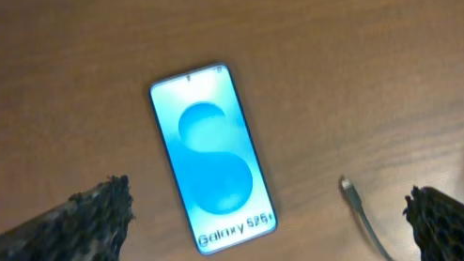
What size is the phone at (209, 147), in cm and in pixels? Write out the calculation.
True size ≈ 16.1 cm
Endpoints: (186, 73), (239, 242)
Size in the image = √((239 − 186)² + (242 − 73)²) = 177 px
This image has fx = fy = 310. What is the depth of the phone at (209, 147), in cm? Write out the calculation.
Depth = focal length × true size ÷ size in the image = 310 × 16.1 ÷ 177 = 28.2 cm
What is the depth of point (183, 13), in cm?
29.3
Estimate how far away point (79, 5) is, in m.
0.283
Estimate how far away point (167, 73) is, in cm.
28.7
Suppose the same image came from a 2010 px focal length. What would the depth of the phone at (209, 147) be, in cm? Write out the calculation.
Depth = focal length × true size ÷ size in the image = 2010 × 16.1 ÷ 177 = 182.8 cm
